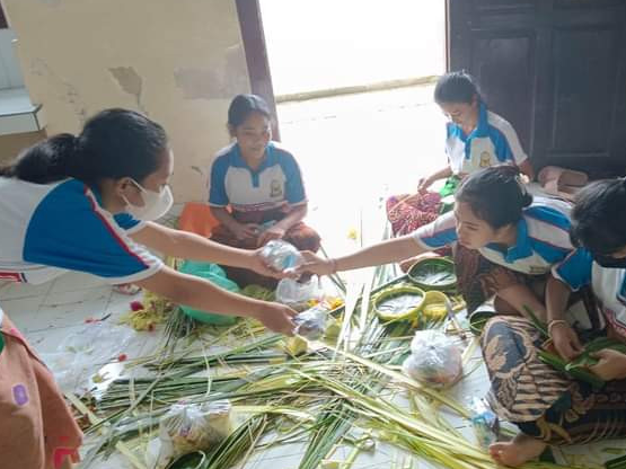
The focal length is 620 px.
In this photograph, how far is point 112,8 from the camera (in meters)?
3.48

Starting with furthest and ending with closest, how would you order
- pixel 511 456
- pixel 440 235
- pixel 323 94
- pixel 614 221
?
1. pixel 323 94
2. pixel 440 235
3. pixel 511 456
4. pixel 614 221

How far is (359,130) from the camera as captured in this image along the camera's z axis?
5322 millimetres

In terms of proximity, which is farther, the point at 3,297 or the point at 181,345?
the point at 3,297

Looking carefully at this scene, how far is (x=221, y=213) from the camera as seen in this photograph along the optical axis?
3054 mm

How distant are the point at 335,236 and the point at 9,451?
2210mm

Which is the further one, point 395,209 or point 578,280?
point 395,209

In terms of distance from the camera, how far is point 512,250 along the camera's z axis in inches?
81.5

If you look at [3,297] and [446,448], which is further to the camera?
[3,297]

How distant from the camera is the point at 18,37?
139 inches

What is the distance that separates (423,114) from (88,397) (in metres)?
3.92

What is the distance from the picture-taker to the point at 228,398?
2.31 metres

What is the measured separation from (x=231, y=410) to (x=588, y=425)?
1.18 metres

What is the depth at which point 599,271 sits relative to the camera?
1.88m

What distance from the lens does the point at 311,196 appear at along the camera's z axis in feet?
13.5

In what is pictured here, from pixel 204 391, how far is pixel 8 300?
1.57m

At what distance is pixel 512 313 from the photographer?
2324 mm

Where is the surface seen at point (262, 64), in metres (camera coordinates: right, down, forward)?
(-0.29, -0.98, 3.61)

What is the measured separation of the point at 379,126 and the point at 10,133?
290 centimetres

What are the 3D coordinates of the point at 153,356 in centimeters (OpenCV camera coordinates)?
(-68, 52, 266)

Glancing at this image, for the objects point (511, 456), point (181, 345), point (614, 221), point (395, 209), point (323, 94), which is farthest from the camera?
point (323, 94)

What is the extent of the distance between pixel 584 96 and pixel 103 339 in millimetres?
3011

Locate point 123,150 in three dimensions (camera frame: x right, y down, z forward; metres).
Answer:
(-0.47, -0.21, 1.57)
